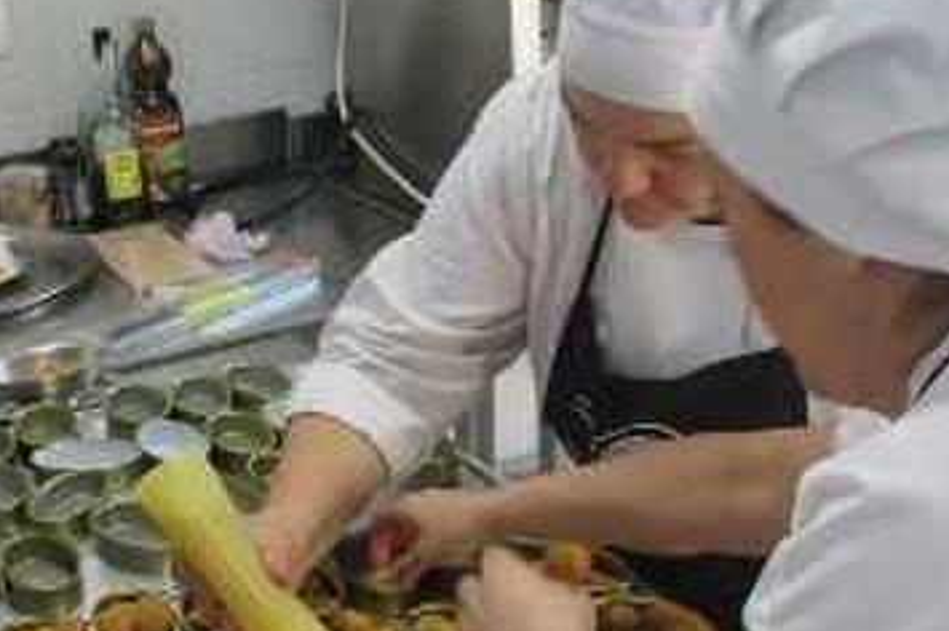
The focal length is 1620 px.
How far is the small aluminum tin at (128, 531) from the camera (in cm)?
132.8
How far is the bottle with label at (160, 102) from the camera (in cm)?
223.6
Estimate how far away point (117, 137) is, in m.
2.20
